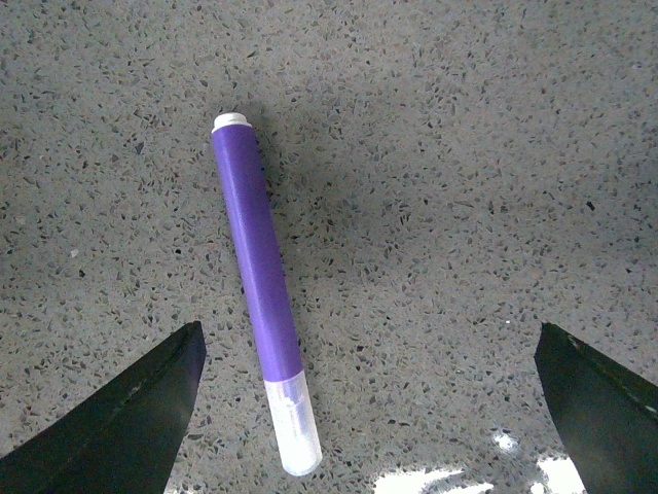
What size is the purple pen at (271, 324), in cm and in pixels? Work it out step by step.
Physical size ≈ 13.5 cm
Endpoints: (228, 114), (303, 474)
Size in the image = √((303 − 228)² + (474 − 114)²) = 368 px
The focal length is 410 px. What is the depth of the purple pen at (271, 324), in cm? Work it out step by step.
Depth = focal length × physical size ÷ size in the image = 410 × 13.5 ÷ 368 = 15.0 cm
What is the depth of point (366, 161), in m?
0.165
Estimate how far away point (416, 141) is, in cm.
16.7
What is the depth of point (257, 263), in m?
0.148
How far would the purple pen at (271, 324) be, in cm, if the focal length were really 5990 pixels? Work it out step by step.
Depth = focal length × physical size ÷ size in the image = 5990 × 13.5 ÷ 368 = 219.7 cm
